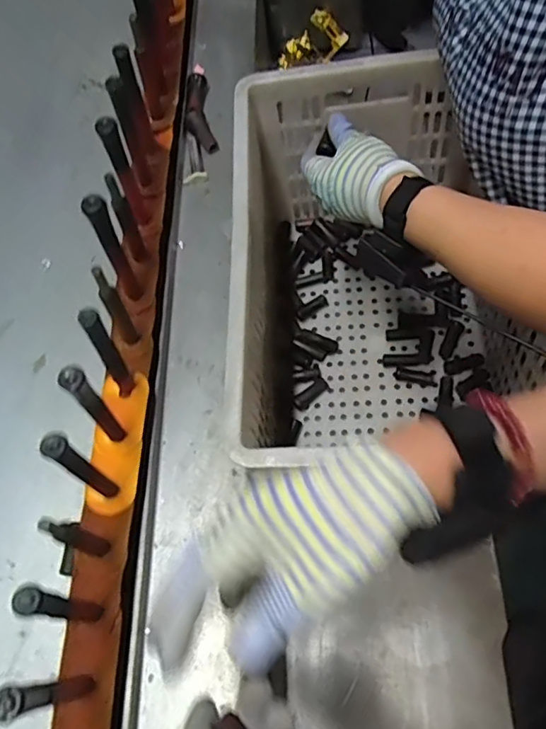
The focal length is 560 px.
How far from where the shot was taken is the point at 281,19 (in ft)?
3.16

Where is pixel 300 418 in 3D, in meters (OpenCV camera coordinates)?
(0.035, 0.070, 0.731)

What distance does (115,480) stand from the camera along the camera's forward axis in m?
0.52

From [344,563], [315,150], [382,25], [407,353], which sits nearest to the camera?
[344,563]

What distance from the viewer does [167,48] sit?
0.72 meters

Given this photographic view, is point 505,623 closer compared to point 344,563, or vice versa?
point 344,563

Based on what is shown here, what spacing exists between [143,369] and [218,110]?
386 mm

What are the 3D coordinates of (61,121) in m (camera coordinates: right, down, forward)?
(-0.282, -0.325, 0.753)

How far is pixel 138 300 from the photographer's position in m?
0.60

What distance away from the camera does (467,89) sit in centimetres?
44.2

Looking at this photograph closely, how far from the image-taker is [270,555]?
0.29 meters

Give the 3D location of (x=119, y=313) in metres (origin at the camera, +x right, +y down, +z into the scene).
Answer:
(-0.143, -0.048, 0.523)

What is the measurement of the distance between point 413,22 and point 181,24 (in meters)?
0.49

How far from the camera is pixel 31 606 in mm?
351

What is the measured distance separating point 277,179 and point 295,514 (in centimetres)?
58.8

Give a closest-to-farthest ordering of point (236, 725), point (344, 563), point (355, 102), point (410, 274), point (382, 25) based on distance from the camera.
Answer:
point (344, 563)
point (236, 725)
point (410, 274)
point (355, 102)
point (382, 25)

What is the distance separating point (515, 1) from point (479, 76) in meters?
0.05

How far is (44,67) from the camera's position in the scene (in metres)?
0.74

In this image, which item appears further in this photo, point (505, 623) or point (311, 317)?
point (311, 317)

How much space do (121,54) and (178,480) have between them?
1.398 ft

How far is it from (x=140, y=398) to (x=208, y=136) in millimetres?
355

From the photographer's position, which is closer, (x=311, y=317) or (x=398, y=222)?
(x=398, y=222)

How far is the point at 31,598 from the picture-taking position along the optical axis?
0.35m
